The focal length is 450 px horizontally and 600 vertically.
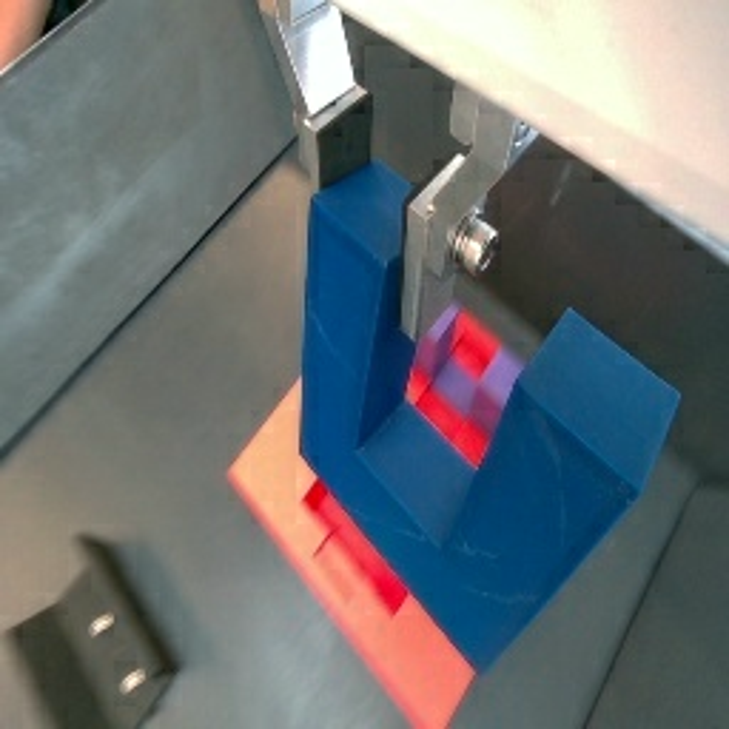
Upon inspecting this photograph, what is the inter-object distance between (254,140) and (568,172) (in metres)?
0.373

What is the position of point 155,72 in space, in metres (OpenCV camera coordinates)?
(-0.232, -0.252, 0.507)

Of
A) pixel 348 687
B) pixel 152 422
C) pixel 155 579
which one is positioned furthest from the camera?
pixel 152 422

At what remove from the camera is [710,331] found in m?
0.344

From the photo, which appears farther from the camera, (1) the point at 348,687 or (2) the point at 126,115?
(2) the point at 126,115

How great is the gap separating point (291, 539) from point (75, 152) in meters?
0.392

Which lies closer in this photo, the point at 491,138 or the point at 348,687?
the point at 491,138

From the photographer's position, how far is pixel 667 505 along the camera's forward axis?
16.07 inches

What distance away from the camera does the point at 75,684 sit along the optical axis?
0.377 m

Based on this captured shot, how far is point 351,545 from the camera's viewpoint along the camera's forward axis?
39.0 cm

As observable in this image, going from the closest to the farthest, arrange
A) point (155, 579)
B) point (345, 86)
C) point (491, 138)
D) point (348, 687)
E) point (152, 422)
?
point (491, 138)
point (345, 86)
point (348, 687)
point (155, 579)
point (152, 422)

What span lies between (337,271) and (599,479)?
8.0 cm

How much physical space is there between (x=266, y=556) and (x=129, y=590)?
4.93 inches

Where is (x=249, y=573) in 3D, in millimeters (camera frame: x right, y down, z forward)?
(-100, 147, 414)

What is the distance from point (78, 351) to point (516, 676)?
505 millimetres

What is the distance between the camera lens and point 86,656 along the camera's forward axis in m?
0.393

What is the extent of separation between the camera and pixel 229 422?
1.527 feet

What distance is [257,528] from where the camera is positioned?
0.427 metres

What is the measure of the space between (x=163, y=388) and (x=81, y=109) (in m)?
0.244

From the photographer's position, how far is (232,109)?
548mm

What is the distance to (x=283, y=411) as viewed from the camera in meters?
0.408

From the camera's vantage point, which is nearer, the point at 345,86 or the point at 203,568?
the point at 345,86

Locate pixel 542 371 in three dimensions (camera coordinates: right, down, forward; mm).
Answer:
(45, 1, 107)
